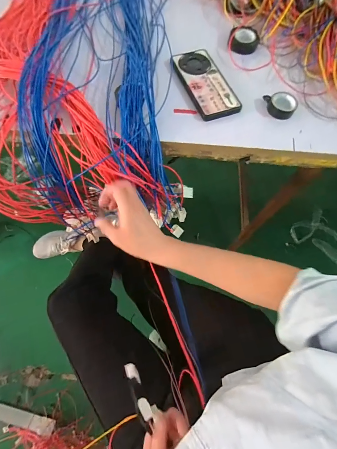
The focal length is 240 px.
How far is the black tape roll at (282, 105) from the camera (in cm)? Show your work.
Opposite edges: (263, 100), (297, 100)
Actual size ≈ 6.0 cm
Size in the image = 297 − 263 = 34 px
Depth = focal length × actual size ÷ size in the image = 240 × 6.0 ÷ 34 = 42.4 cm
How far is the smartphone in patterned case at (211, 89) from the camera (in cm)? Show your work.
Opposite edges: (185, 52), (226, 116)
Actual size ≈ 13.8 cm
Size in the image = √((226 − 185)² + (116 − 52)²) = 76 px
Depth = focal length × actual size ÷ size in the image = 240 × 13.8 ÷ 76 = 43.6 cm
